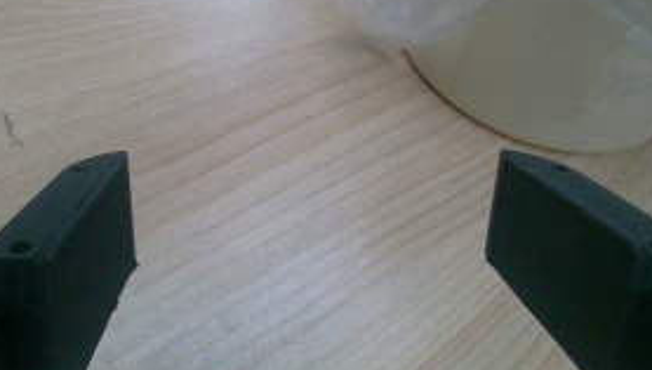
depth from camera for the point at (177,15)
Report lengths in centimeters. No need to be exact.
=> In this image, the depth of the point at (177,15) is roughly 22 cm.
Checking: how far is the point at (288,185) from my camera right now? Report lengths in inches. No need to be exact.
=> The point at (288,185) is at a depth of 7 in.
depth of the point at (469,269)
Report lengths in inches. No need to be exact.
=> The camera sees the point at (469,269) at a depth of 7 in.
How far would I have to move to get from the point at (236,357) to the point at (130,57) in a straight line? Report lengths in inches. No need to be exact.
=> In the real scene, the point at (236,357) and the point at (130,57) are separated by 5 in, point to point.
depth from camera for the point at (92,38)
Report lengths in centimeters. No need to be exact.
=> In camera coordinates, the point at (92,38) has a depth of 20 cm.
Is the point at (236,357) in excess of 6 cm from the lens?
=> Yes
